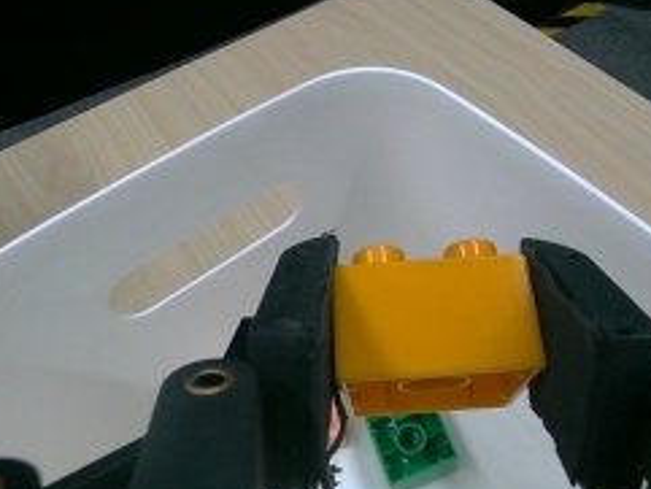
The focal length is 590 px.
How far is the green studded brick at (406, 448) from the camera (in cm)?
25.1
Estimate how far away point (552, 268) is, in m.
0.090
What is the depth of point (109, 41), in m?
0.922
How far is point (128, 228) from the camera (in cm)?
19.4
